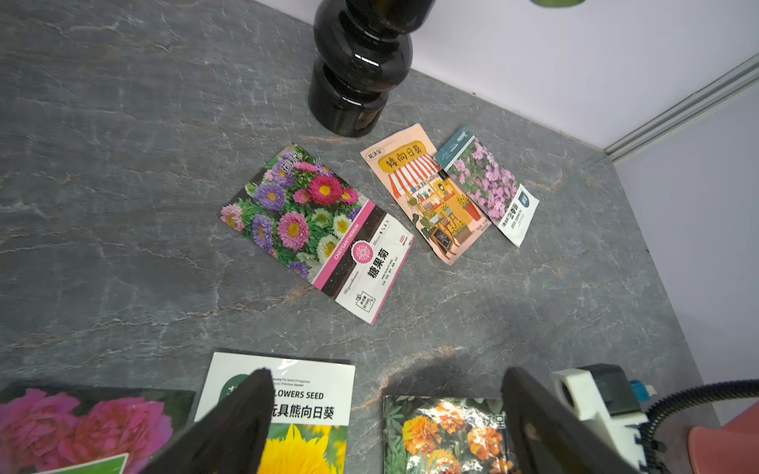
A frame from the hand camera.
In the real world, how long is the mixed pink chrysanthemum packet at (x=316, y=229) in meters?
0.173
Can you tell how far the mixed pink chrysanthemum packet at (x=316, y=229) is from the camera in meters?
0.275
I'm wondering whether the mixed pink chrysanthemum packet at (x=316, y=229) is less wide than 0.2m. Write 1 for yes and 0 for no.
1
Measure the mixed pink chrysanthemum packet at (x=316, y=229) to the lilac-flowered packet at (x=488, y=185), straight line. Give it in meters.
0.269
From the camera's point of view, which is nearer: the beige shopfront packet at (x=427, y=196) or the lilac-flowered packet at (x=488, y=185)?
beige shopfront packet
